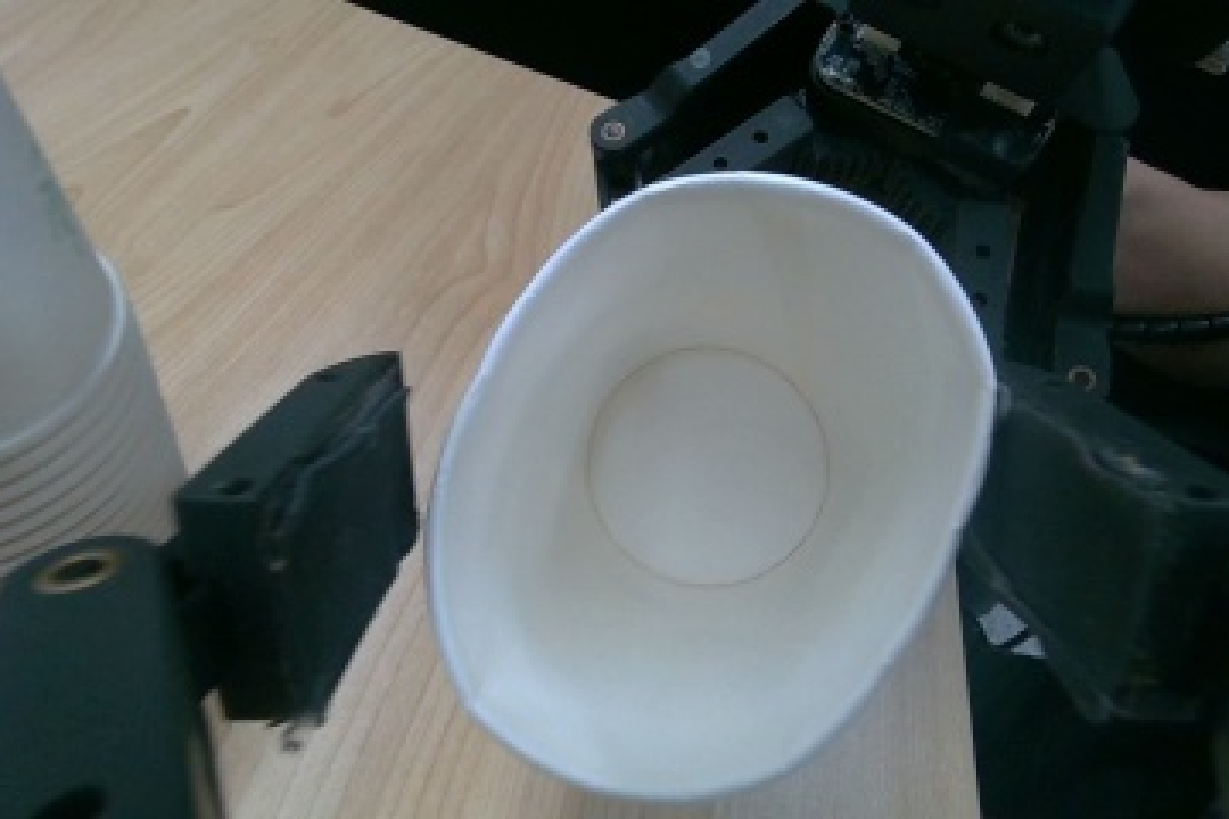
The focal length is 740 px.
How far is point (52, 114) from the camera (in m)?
0.317
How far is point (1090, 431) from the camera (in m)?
0.080
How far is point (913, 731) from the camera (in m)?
0.245
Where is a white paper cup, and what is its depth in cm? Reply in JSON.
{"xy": [711, 465], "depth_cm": 12.3}
